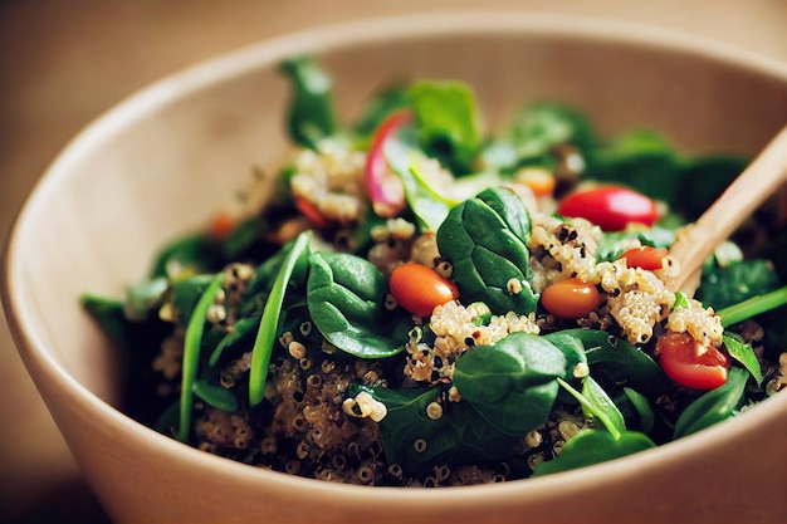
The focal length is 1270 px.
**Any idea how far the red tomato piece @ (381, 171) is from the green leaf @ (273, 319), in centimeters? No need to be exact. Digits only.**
8

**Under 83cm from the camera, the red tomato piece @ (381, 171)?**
Yes

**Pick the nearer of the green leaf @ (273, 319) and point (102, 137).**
green leaf @ (273, 319)

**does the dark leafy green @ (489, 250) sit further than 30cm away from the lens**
Yes

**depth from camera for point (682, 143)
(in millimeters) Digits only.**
548

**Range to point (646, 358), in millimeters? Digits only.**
383

